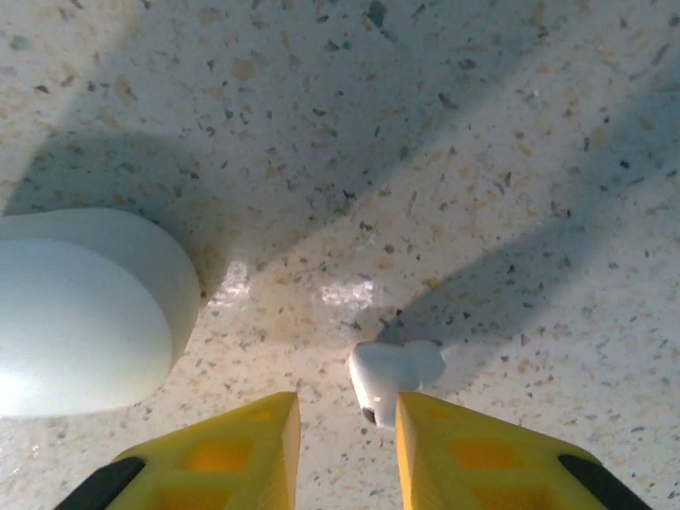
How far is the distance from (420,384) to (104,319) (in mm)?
71

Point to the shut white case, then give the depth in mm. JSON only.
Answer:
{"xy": [86, 320], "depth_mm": 74}

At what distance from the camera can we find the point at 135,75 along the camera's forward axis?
3.16 inches

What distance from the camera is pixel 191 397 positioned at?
4.59 inches

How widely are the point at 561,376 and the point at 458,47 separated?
87 mm

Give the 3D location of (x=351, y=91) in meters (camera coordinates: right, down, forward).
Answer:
(0.002, -0.033, 0.081)

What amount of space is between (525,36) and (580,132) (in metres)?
0.022

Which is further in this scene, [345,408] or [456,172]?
[345,408]

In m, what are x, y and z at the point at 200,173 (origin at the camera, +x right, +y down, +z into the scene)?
(-0.030, -0.018, 0.089)

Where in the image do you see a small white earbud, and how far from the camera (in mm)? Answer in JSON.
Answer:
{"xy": [390, 378], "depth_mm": 100}

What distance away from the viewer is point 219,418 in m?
0.077

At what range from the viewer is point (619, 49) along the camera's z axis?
0.253 feet

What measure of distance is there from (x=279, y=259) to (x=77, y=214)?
4.2 centimetres

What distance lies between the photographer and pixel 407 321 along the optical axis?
4.10 inches

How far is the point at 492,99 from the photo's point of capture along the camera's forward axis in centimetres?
8.1

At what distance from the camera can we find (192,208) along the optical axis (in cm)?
9.2

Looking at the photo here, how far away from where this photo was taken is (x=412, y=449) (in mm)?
73

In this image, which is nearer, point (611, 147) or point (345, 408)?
point (611, 147)
